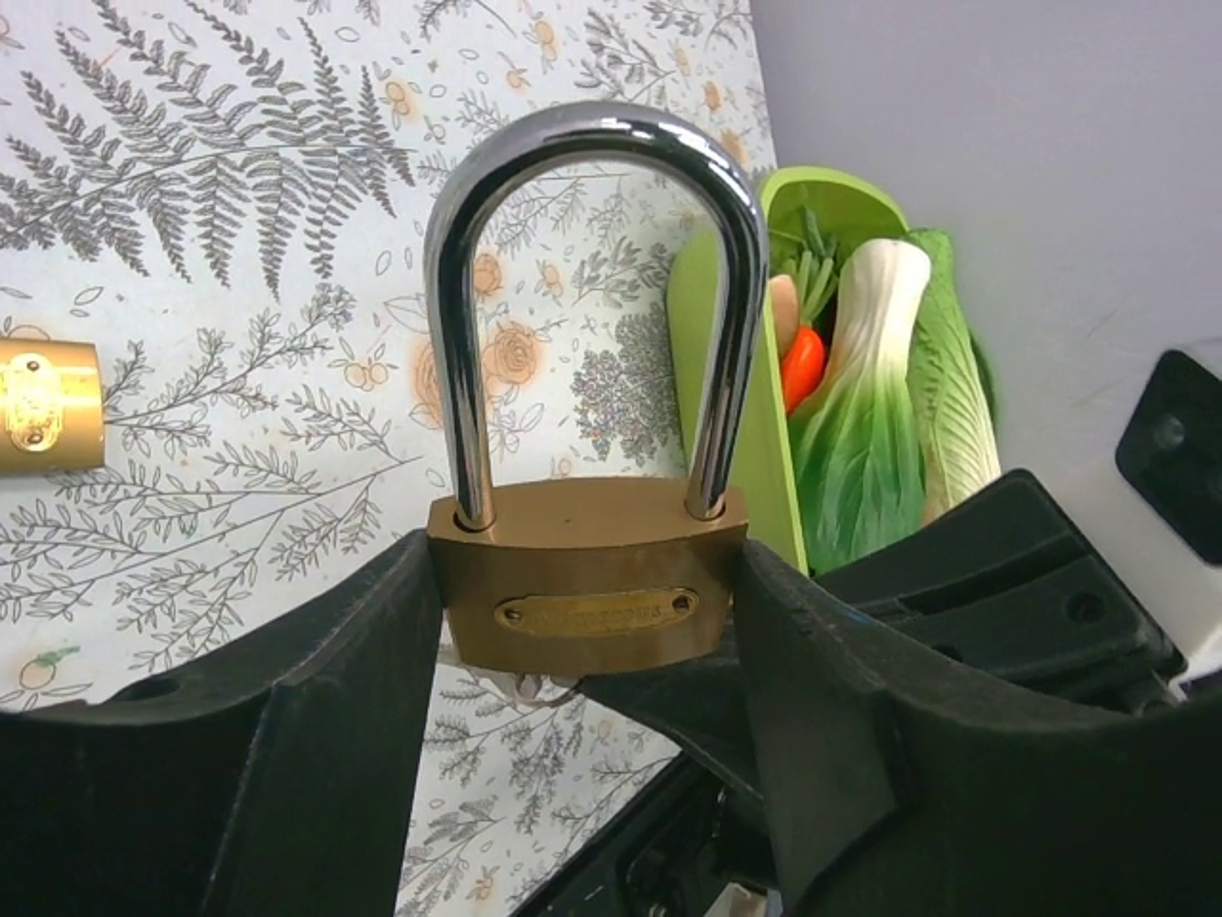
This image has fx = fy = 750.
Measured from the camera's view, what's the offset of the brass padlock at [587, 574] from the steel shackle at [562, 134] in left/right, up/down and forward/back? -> 0.002 metres to the right; 0.057 metres down; 0.041 metres forward.
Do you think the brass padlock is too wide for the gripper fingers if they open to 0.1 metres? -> No.
